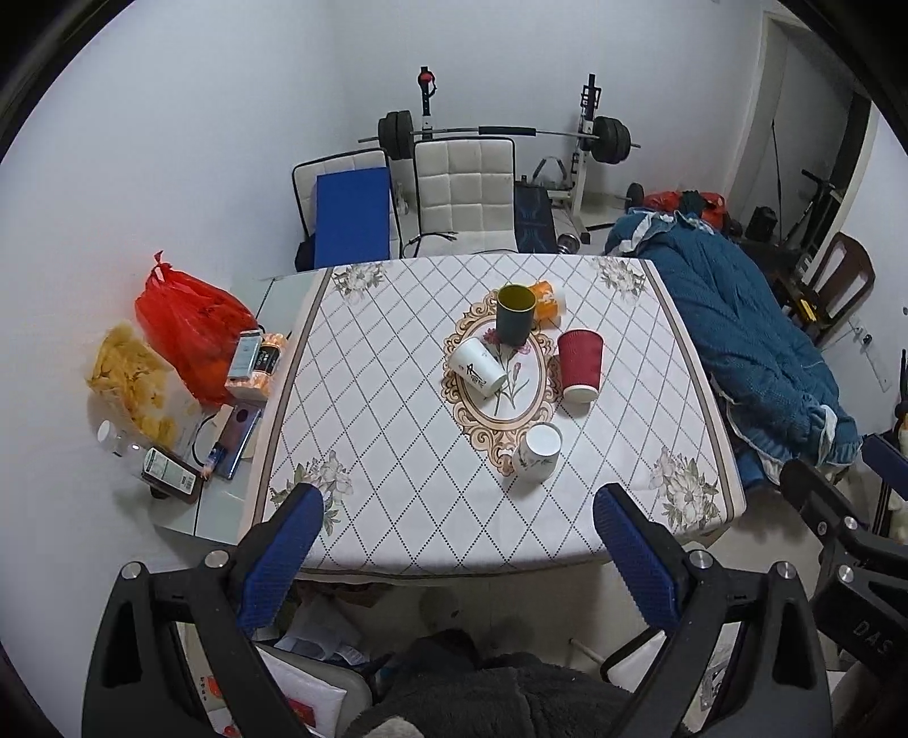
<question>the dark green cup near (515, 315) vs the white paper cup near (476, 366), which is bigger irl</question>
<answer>The dark green cup</answer>
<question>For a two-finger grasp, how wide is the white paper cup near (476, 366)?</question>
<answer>0.063 m</answer>
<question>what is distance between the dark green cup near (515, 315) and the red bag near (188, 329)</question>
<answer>0.634 m</answer>
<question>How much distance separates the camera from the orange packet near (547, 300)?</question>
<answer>0.642 m</answer>
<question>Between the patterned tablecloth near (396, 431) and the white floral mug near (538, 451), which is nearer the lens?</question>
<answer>The white floral mug</answer>
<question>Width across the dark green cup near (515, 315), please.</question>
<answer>0.066 m</answer>
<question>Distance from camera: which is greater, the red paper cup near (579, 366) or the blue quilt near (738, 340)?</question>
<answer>The blue quilt</answer>
